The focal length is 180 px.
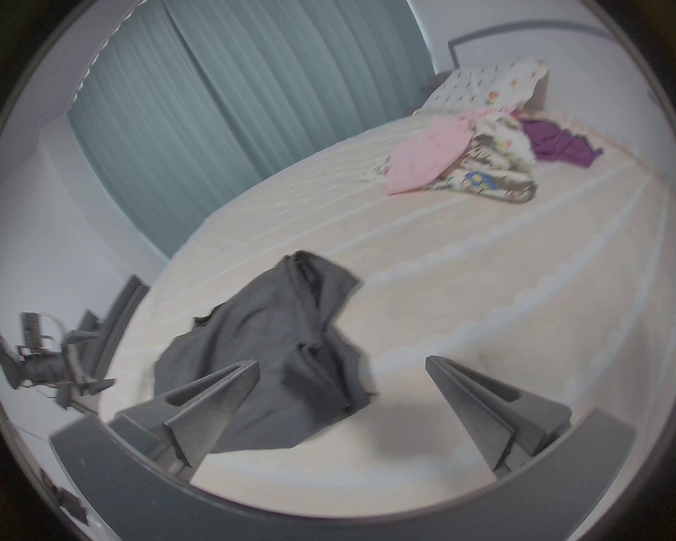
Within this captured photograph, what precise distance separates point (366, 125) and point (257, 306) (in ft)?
5.073

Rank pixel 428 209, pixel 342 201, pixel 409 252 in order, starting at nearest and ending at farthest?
1. pixel 409 252
2. pixel 428 209
3. pixel 342 201

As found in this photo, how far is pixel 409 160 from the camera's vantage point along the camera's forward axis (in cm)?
25.5

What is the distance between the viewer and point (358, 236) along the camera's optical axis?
238mm

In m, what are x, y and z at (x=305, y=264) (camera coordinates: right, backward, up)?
(-0.032, -0.176, 0.007)

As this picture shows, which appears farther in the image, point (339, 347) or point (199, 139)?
point (199, 139)

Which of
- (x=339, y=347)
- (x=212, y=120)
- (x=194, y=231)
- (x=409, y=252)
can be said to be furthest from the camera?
(x=194, y=231)

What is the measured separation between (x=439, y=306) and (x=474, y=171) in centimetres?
20.3

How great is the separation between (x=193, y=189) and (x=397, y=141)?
1.781 m

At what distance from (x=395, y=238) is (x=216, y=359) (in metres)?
0.230

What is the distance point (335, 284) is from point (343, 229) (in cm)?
12.1

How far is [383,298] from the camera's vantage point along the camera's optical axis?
16.1 cm

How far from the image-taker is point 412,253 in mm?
181

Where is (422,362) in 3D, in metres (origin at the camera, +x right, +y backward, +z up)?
(0.059, -0.113, -0.064)

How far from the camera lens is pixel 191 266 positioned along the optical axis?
518mm

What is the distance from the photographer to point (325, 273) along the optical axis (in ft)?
0.571

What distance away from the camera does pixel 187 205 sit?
1.430 meters

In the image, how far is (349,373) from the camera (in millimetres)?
120

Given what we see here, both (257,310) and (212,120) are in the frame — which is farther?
(212,120)

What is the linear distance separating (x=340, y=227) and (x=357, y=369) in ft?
0.663

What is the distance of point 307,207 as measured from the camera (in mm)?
385

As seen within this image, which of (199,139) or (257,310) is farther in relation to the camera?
(199,139)

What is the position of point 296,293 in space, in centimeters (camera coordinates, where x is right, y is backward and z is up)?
(-3.7, -16.0, -2.0)
